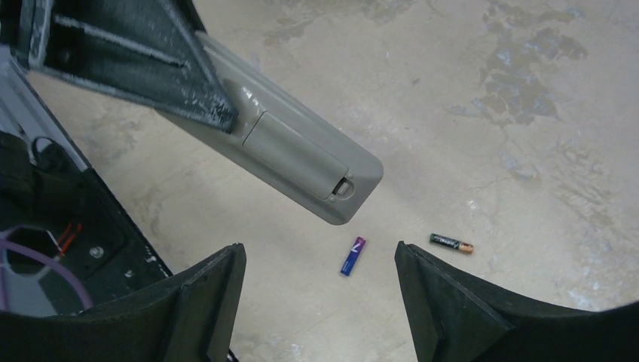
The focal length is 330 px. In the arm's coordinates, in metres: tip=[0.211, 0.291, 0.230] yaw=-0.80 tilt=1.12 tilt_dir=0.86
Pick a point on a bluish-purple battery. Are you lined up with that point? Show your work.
Bluish-purple battery: pixel (360, 241)
Spot straight below the gripper: (359, 269)
Gap right in the image ≈ 0.002 m
Gap up in the image ≈ 0.028 m
Image right, in the arm's axes = (cos(yaw), sin(yaw)) = (cos(-0.80), sin(-0.80)) = (0.697, -0.717)
Image up, in the arm's axes = (-sin(yaw), cos(yaw)) = (0.717, 0.697)
Move = gap right * image right + gap up * image up = 0.002 * (0.697, -0.717) + 0.028 * (0.717, 0.697) = (0.021, 0.018) m
Goal = tip + move = (0.211, 0.291) + (0.021, 0.018) = (0.232, 0.309) m
Length of the move = sqrt(0.021^2 + 0.018^2) = 0.028 m
Lined up (within 0.02 m)? 0.028 >= 0.02, so no
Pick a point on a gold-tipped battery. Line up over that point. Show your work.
Gold-tipped battery: pixel (438, 239)
Spot straight below the gripper: (359, 269)
Gap right in the image ≈ 0.083 m
Gap up in the image ≈ 0.028 m
Image right, in the arm's axes = (cos(yaw), sin(yaw)) = (cos(-0.80), sin(-0.80)) = (0.697, -0.717)
Image up, in the arm's axes = (-sin(yaw), cos(yaw)) = (0.717, 0.697)
Move = gap right * image right + gap up * image up = 0.083 * (0.697, -0.717) + 0.028 * (0.717, 0.697) = (0.078, -0.040) m
Goal = tip + move = (0.211, 0.291) + (0.078, -0.040) = (0.289, 0.251) m
Length of the move = sqrt(0.078^2 + (-0.040)^2) = 0.088 m
Lined up already (within 0.02 m)? 0.088 >= 0.02, so no
